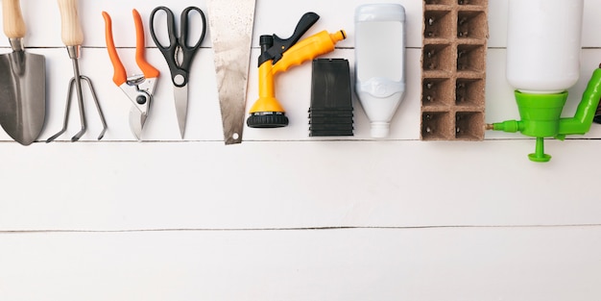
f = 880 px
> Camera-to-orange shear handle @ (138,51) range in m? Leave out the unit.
1.40
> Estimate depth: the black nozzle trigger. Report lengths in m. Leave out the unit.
1.40
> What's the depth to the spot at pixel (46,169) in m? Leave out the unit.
1.44
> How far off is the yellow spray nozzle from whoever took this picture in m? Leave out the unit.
1.40
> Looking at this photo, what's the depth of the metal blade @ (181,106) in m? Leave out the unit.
1.42
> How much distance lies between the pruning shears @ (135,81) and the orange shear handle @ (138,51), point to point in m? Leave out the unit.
0.05
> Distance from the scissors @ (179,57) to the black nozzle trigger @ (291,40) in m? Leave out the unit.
0.18
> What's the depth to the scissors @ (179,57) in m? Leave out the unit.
1.42
